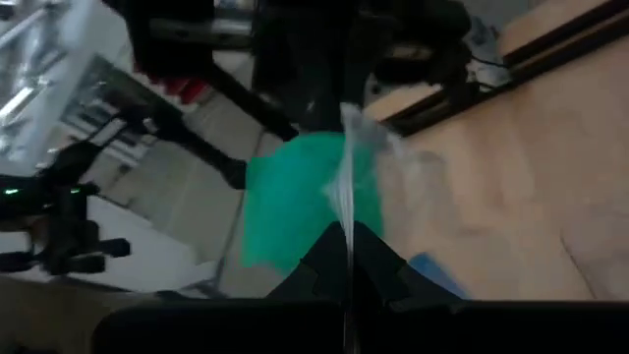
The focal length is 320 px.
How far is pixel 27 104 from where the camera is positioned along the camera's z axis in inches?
152.54

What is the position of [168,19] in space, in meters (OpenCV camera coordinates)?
(-0.071, -0.077, 0.152)

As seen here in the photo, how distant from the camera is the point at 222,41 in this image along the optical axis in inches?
6.55

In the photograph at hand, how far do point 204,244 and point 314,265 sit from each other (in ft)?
10.681

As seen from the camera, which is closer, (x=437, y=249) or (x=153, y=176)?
(x=437, y=249)

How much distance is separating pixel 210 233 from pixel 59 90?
2953 mm

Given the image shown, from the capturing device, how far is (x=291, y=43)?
155mm

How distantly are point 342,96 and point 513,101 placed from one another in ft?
1.786

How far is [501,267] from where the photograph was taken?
44.3cm

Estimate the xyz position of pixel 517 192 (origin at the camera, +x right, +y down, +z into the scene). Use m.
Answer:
(0.306, 0.020, 0.482)

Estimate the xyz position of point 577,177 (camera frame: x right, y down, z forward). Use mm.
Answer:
(359, -2, 434)

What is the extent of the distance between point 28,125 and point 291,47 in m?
5.192

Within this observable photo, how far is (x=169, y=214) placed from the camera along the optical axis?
13.530ft

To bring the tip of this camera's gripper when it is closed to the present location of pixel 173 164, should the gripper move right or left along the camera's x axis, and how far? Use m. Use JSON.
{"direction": "left", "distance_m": 2.070}

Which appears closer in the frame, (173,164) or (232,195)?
(232,195)

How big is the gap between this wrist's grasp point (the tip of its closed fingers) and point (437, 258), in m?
0.466

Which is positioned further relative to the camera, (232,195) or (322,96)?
(232,195)

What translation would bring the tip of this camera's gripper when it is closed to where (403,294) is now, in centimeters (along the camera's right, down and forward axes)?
(0.6, 0.3, -5.0)

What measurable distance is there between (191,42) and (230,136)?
416.0 centimetres

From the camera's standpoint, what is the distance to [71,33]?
13.127 ft

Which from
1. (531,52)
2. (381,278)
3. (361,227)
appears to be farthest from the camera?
(531,52)

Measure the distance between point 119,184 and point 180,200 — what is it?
0.908 m

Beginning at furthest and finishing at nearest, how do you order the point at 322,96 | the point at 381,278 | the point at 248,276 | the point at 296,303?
the point at 248,276 > the point at 322,96 > the point at 381,278 > the point at 296,303

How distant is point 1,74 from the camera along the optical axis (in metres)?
3.726

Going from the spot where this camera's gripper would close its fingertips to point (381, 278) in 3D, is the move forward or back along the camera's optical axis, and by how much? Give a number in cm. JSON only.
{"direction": "back", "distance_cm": 4.2}

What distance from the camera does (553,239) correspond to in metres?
0.416

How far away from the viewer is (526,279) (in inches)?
16.34
